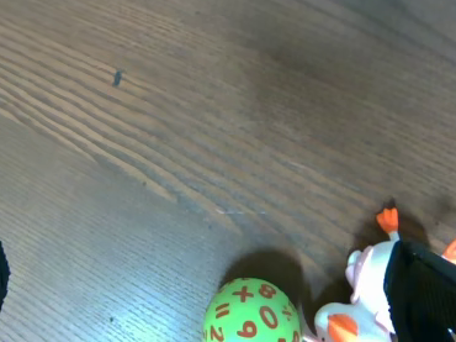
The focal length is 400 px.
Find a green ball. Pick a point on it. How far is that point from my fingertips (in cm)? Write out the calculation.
Where the fingertips would meet: pixel (185, 262), depth ≈ 9.5 cm
Green ball: pixel (250, 315), depth ≈ 25.1 cm
Forward = object depth - fingertip depth = 25.1 - 9.5 = 15.6 cm
Right of the fingertips ≈ 4.0 cm
Down from the fingertips ≈ 8.9 cm
Total distance = √(forward² + right² + down²) = √(15.6² + 4.0² + 8.9²) = 18.4 cm
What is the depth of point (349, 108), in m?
0.326
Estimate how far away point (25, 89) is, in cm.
36.6
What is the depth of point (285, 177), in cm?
32.1
